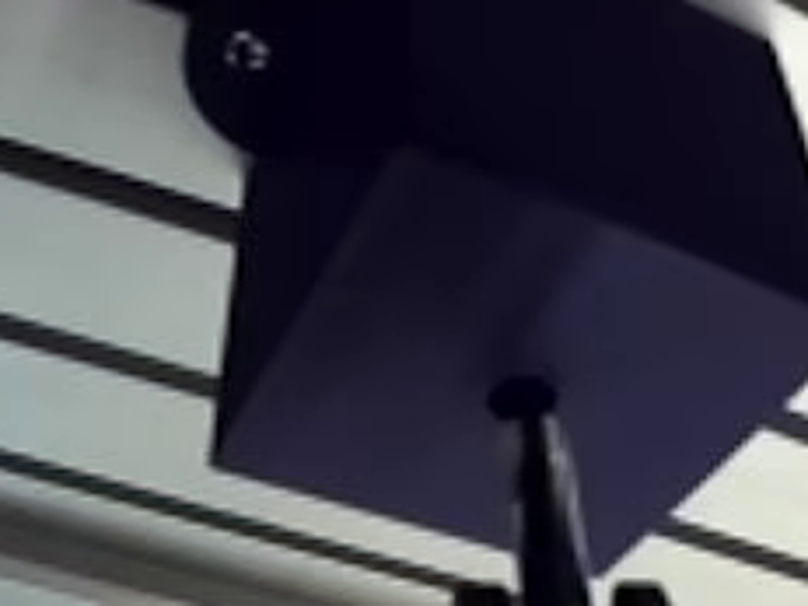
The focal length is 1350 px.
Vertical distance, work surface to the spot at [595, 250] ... 7.2 centimeters
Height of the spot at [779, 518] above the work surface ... 0.0 centimeters
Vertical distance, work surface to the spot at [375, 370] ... 7.1 centimeters
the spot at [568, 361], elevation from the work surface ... 7.1 centimeters
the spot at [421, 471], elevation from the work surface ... 7.1 centimeters
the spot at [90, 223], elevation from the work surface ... 0.0 centimeters
